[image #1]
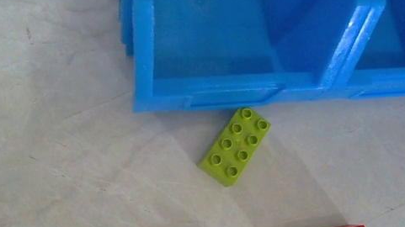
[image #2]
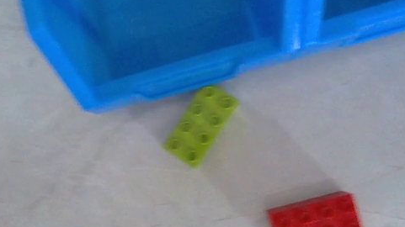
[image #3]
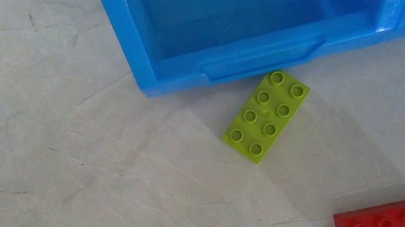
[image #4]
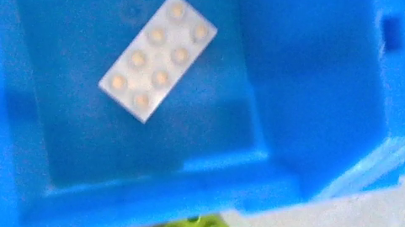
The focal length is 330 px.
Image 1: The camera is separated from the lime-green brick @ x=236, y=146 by 27.0 centimetres.
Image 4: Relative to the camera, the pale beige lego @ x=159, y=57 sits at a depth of 17.5 centimetres.
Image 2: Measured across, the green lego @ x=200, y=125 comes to 3.1 centimetres.
